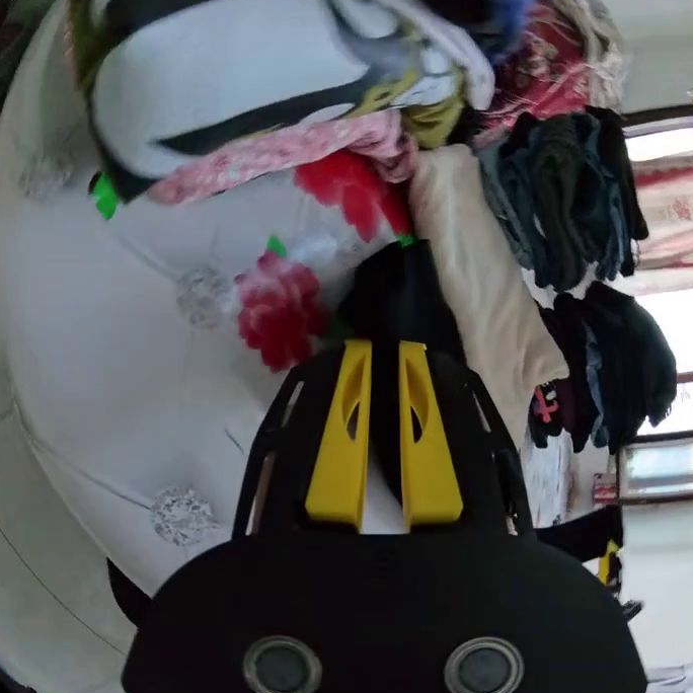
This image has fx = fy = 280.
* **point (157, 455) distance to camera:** 11.7 centimetres.
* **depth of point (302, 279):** 19.5 centimetres.
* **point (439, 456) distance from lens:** 7.1 centimetres.
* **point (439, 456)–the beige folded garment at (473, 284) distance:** 30.8 centimetres.
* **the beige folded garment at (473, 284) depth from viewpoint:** 32.7 centimetres.
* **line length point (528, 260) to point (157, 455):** 64.9 centimetres.
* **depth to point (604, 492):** 137.8 centimetres.
